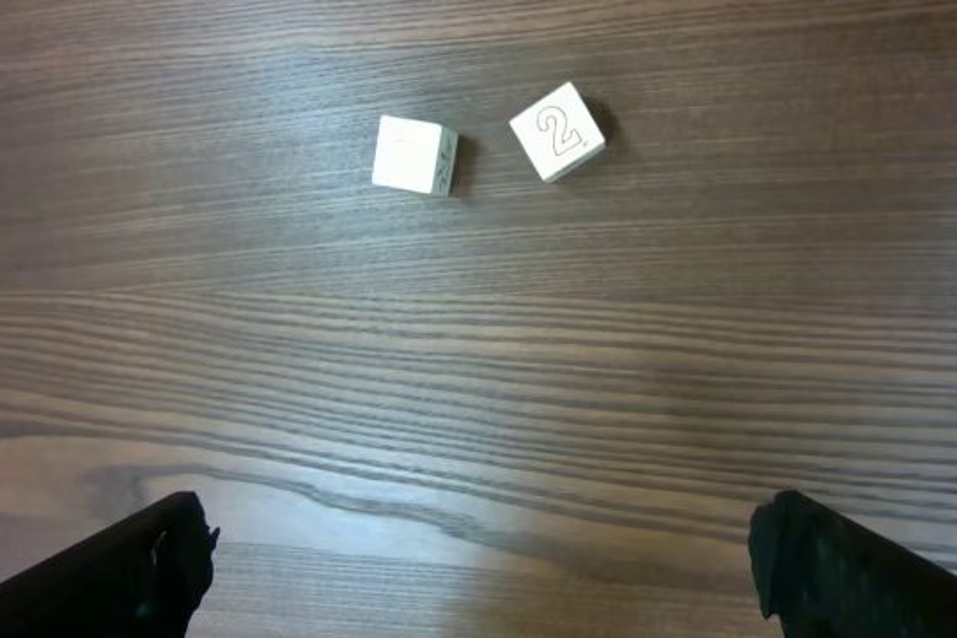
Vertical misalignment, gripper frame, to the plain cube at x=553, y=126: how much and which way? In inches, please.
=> 1.5 inches up
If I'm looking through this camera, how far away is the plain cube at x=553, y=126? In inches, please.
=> 9.4 inches
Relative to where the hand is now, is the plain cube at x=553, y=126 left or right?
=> Right
